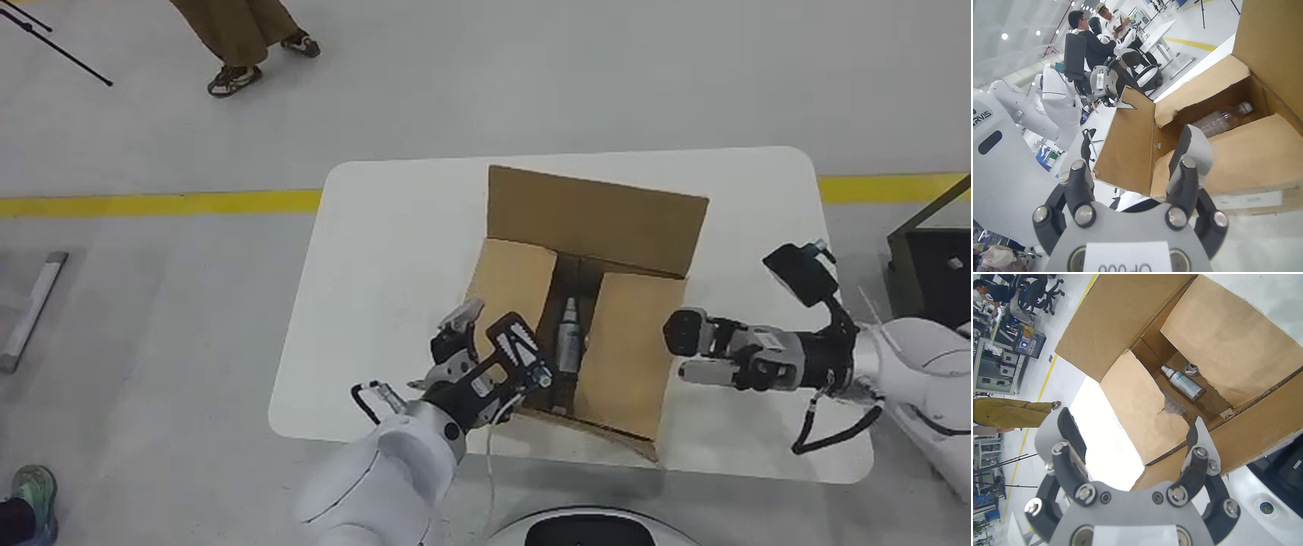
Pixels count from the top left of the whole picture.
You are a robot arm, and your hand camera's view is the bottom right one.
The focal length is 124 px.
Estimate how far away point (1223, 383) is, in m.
0.202
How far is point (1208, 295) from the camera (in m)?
0.199
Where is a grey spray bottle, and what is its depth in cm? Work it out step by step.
Position in the image: (1182, 383)
Edge pixels: (1161, 366), (1201, 396)
Span in pixels = sqrt((1201 - 1161)^2 + (396 - 366)^2) = 50 px
True span: about 14.3 cm
Distance from the camera = focal length * true span / span in pixels = 124 * 14.3 / 50 = 35.5 cm
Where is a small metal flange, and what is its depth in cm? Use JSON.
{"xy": [1192, 368], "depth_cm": 34.1}
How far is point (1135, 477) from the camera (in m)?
0.443
